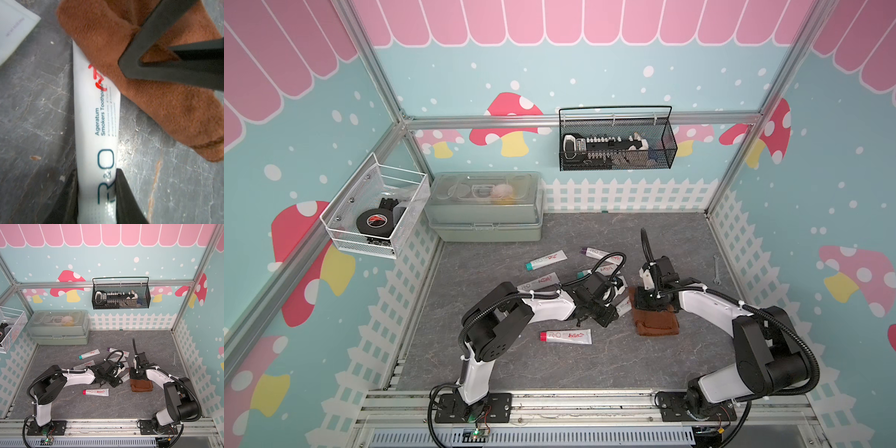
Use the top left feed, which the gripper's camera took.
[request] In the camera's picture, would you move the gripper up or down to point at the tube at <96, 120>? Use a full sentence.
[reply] Aiming the end effector at the tube at <96, 120> requires, in the camera image, a move up.
